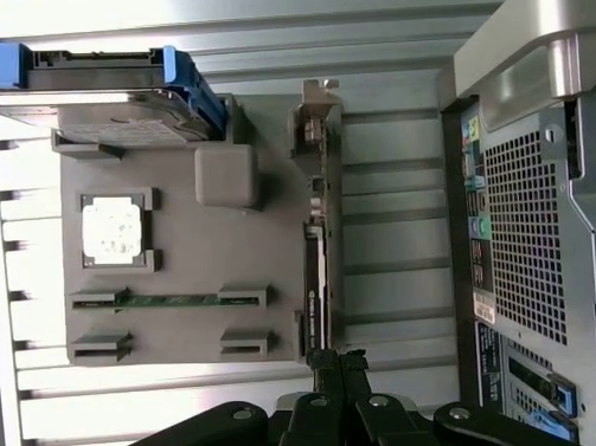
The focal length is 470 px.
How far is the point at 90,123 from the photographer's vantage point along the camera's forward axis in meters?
0.26

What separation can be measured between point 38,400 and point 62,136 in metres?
0.21

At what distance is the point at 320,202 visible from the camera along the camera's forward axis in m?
0.29

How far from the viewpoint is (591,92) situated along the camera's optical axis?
0.695 ft

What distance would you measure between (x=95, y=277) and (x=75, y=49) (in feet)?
0.60

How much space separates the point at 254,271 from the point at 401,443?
11.32 inches

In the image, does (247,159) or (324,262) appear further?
(324,262)

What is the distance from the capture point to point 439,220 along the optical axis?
36.6 cm

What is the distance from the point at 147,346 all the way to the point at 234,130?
0.18m

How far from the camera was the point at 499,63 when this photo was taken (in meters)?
0.24

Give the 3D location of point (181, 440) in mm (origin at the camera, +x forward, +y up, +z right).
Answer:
(87, -41, -22)

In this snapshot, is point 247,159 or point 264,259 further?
point 264,259

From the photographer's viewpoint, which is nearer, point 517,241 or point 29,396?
point 517,241

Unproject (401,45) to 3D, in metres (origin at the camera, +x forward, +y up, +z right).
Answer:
(0.366, 0.140, 0.082)

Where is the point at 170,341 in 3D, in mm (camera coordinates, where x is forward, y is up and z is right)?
(366, -93, -100)

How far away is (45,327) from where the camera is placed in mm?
376

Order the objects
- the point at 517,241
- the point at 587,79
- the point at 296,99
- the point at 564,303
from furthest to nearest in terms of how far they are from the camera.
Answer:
the point at 296,99 → the point at 517,241 → the point at 564,303 → the point at 587,79

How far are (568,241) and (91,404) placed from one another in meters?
0.36

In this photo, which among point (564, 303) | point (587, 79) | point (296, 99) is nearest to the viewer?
point (587, 79)

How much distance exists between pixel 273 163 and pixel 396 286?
0.14 meters

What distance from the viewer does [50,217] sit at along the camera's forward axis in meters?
0.38

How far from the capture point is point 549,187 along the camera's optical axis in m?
0.23

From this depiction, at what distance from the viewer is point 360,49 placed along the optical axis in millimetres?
367
